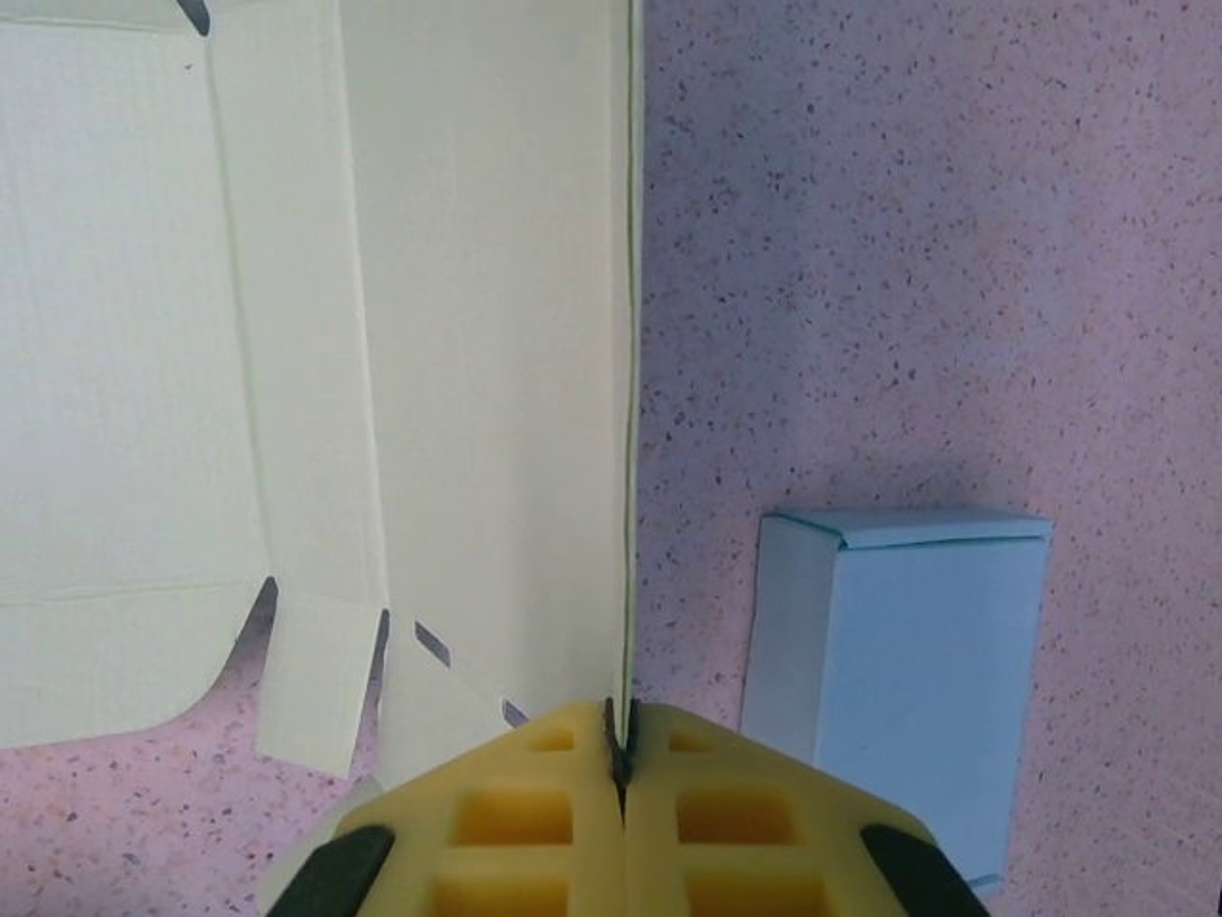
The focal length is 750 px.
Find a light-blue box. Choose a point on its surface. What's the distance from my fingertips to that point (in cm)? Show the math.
Where the fingertips would meet: at (624, 744), depth ≈ 9.3 cm
Light-blue box: at (898, 616), depth ≈ 26.3 cm
Ahead = object depth - fingertip depth = 26.3 - 9.3 = 17.0 cm
Right of the fingertips ≈ 9.9 cm
Down from the fingertips ≈ 1.8 cm
Total distance = √(ahead² + right² + down²) = √(17.0² + 9.9² + 1.8²) = 19.8 cm
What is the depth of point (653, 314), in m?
0.258
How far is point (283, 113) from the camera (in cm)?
17.1
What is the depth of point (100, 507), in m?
0.187
